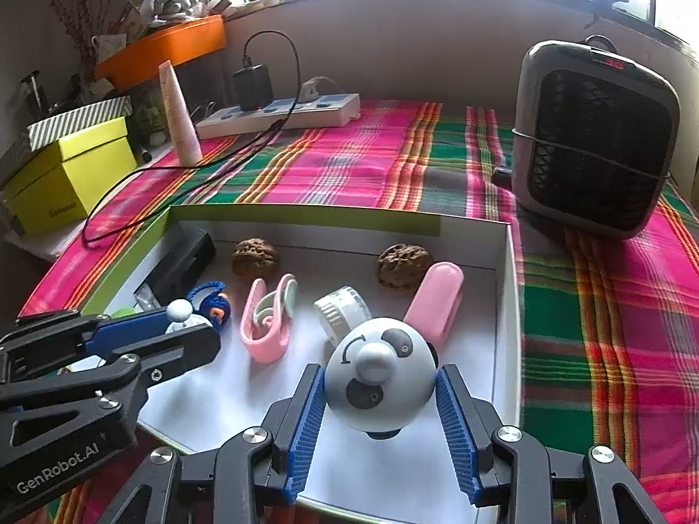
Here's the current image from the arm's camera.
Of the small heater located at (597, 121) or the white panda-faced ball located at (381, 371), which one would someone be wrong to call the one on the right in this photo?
the white panda-faced ball
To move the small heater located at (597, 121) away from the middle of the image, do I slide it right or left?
right
